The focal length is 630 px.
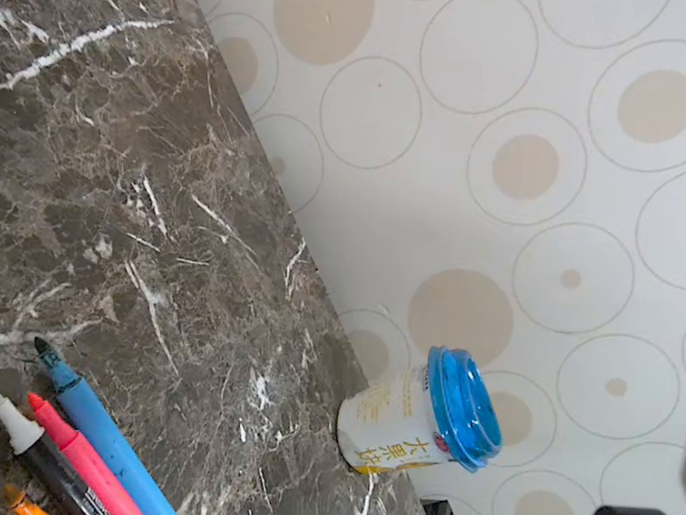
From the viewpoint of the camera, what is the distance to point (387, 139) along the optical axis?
26.67 inches

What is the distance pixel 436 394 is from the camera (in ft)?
1.638

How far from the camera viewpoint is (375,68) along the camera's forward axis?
66.5cm

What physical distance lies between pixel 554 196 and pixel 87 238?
0.469 meters

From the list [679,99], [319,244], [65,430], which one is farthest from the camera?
[319,244]

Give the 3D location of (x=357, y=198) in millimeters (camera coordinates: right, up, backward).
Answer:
(9, 57, -696)

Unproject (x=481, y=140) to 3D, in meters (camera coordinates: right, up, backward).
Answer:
(0.126, 0.104, -0.660)

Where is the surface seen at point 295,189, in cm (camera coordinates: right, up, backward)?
(-5.9, 6.8, -70.8)

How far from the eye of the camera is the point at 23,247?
28.6 cm

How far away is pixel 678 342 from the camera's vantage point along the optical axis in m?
0.662

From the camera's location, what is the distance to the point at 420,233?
0.691 meters

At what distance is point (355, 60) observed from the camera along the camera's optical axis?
2.192 ft

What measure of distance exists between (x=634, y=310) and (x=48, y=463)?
57.8 centimetres

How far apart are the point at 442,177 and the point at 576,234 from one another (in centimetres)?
13.4

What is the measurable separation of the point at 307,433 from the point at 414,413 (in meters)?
0.085

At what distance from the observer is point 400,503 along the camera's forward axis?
613 mm

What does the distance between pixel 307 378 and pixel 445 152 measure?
27.1 cm

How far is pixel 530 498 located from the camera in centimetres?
72.7

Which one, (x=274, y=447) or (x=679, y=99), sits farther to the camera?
(x=679, y=99)

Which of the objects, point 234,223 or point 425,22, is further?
point 425,22

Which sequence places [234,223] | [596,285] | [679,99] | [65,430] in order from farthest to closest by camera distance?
[596,285]
[679,99]
[234,223]
[65,430]

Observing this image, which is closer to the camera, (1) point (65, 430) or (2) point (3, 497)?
(2) point (3, 497)

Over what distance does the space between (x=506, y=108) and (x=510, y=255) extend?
0.134 meters
